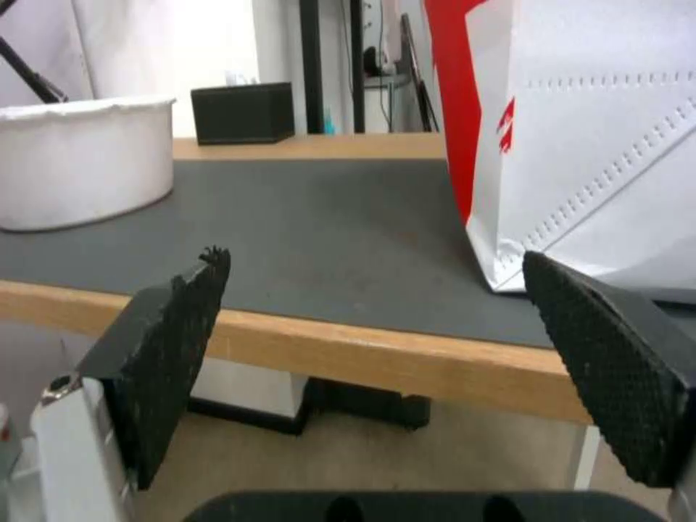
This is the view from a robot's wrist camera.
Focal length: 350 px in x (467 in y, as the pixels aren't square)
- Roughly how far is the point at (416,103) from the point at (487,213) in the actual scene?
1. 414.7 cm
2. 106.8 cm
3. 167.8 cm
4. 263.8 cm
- 4
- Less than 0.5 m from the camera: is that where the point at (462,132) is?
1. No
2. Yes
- 2
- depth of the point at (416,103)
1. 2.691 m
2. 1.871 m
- 1
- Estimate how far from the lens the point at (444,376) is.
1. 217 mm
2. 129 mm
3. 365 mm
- 1
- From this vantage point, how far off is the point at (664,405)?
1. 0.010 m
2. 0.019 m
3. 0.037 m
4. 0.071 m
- 4
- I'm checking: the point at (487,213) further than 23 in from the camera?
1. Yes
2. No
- 2
